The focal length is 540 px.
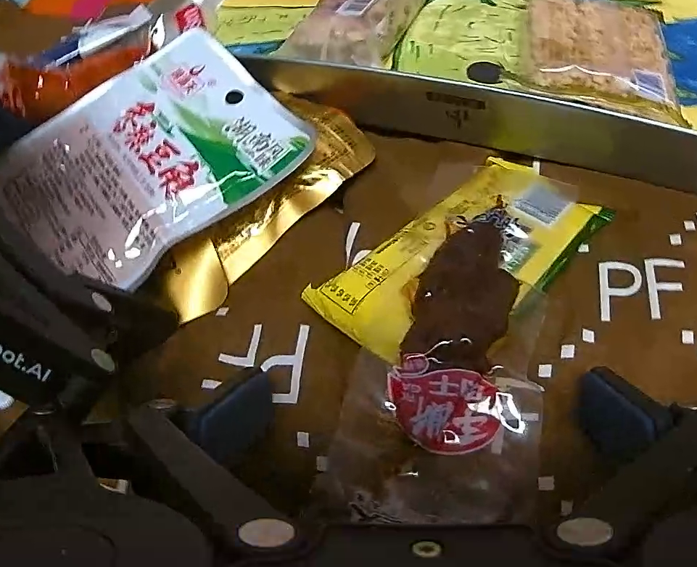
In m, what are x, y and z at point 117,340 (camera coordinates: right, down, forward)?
(-0.068, 0.017, 0.149)

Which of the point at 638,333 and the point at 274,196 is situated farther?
the point at 274,196

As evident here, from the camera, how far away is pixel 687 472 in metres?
0.063

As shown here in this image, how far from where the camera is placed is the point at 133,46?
22.0cm

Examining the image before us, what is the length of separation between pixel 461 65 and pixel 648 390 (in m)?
0.180

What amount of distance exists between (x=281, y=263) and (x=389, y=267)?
0.131 feet

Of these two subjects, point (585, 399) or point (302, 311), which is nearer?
point (585, 399)

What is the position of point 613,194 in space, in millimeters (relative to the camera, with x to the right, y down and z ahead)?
(102, -34, 190)

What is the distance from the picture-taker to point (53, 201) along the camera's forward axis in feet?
0.608

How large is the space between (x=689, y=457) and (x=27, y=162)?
23.2 cm

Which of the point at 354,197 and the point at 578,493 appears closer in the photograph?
the point at 578,493

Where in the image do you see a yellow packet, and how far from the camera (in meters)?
(386,285), 0.162 meters

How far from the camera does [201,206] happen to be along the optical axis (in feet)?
0.600

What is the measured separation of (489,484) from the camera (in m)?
0.119

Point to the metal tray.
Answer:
(566, 123)

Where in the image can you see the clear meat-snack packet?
(450, 363)

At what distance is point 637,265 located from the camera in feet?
0.546

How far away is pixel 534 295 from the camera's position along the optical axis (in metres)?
0.159

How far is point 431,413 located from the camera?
12.6 centimetres

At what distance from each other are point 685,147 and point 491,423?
13.2cm

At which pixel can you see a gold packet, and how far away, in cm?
[276,218], 19.2 cm
